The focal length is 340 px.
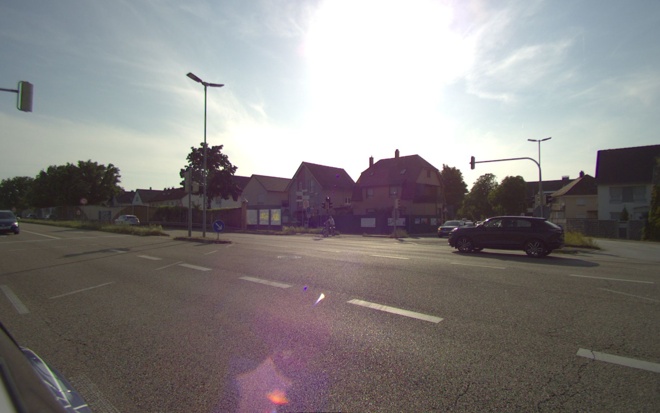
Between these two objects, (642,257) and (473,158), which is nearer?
(642,257)

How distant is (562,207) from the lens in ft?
208

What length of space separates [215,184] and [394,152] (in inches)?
1043

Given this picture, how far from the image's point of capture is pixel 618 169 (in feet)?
126

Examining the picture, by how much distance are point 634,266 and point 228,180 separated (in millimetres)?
46872

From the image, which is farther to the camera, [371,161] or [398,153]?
[371,161]

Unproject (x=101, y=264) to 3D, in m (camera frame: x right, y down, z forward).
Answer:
(-6.35, 1.63, 9.77)

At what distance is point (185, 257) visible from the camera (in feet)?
36.5

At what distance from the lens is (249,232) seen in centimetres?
3066

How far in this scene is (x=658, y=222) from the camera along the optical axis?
2875cm

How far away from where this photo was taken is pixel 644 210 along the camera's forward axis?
3571 cm

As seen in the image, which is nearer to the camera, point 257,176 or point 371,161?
point 371,161

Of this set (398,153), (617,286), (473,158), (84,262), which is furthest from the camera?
(398,153)

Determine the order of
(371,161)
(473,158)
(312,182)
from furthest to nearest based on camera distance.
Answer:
(312,182) > (371,161) > (473,158)

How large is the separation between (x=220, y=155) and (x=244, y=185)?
1930cm

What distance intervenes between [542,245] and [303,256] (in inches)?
354

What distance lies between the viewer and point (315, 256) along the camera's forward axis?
11232 millimetres

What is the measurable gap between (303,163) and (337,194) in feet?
25.1

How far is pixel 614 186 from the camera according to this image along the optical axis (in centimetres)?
3746

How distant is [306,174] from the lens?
58854mm

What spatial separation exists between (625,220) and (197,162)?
50.5 metres

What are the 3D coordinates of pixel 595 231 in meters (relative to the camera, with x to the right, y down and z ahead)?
(9.29, 0.87, 11.78)

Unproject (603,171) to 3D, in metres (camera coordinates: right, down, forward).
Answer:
(31.83, -3.76, 39.17)
